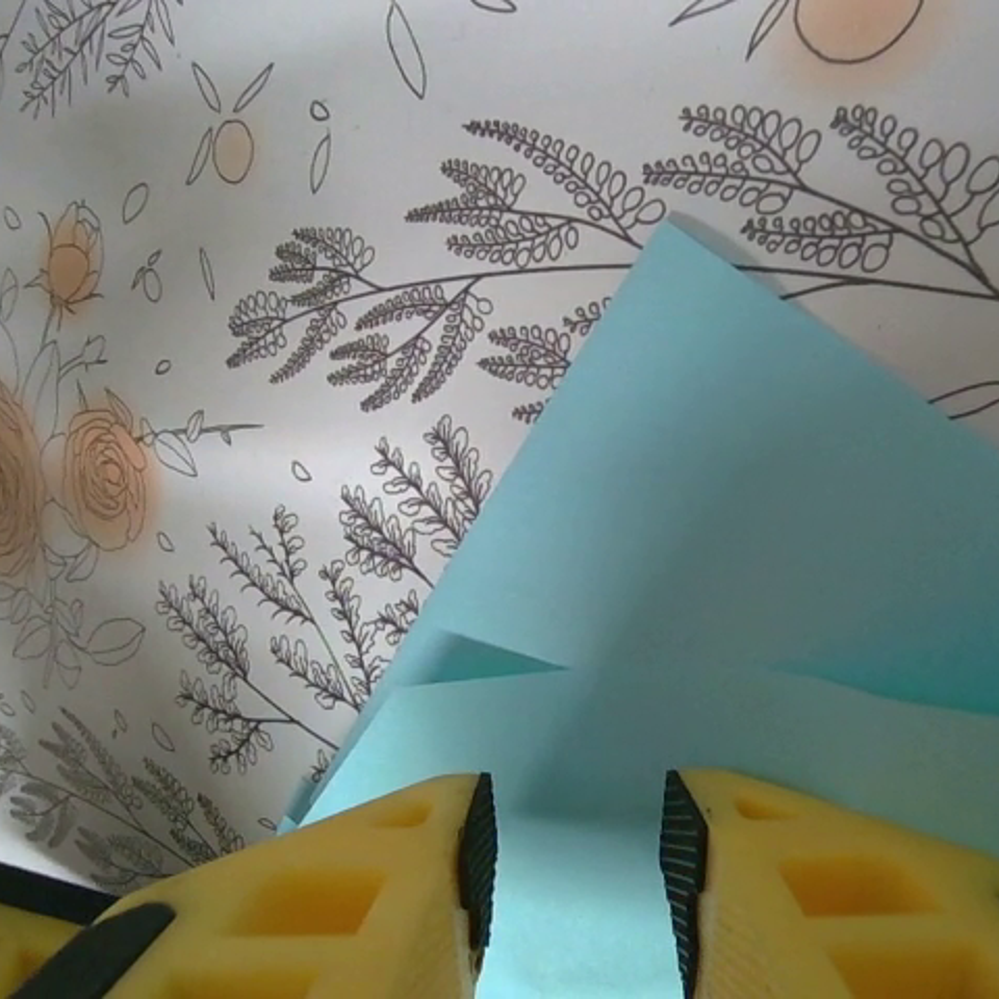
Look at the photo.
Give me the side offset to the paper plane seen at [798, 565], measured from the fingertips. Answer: 0.9 inches to the right.
